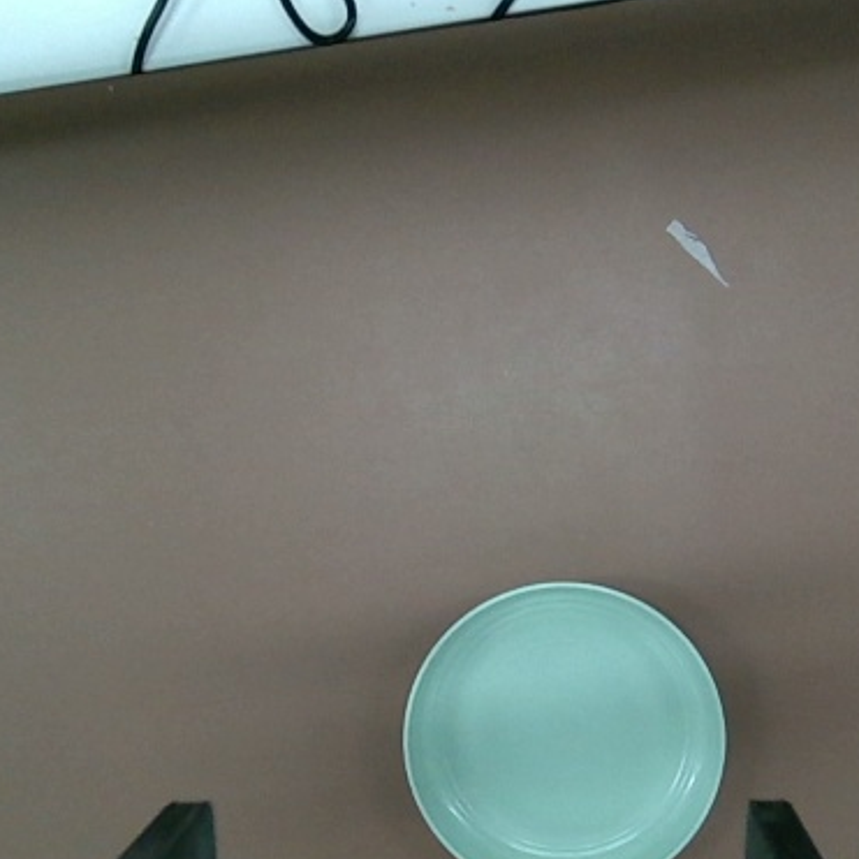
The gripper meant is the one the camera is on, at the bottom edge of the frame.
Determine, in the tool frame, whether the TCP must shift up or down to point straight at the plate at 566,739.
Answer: down
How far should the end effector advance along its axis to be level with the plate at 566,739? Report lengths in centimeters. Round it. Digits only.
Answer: 40
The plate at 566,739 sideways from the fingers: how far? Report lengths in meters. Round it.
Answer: 0.03 to the right
